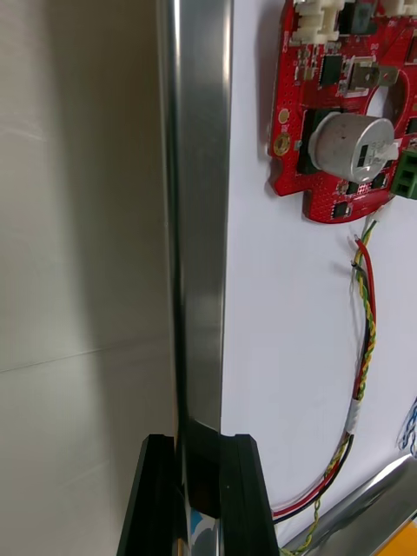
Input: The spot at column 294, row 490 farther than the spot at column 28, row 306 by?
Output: 5.6 inches
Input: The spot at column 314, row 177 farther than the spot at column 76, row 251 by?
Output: 1.3 inches
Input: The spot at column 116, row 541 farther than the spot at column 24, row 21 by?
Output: 3.4 inches
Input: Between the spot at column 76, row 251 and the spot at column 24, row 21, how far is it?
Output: 2.2 inches
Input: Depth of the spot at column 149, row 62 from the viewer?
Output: 3.6 inches
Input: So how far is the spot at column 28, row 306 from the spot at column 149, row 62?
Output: 3.1 inches
